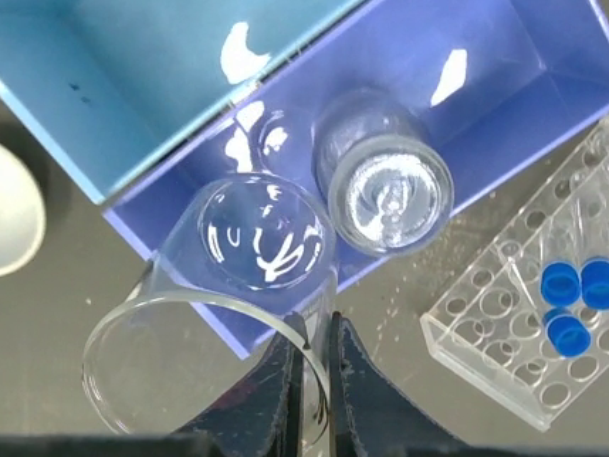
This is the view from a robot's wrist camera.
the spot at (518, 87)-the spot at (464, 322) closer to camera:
the spot at (518, 87)
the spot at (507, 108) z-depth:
236 millimeters
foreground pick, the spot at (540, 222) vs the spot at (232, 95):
the spot at (232, 95)
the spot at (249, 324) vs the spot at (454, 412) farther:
the spot at (454, 412)
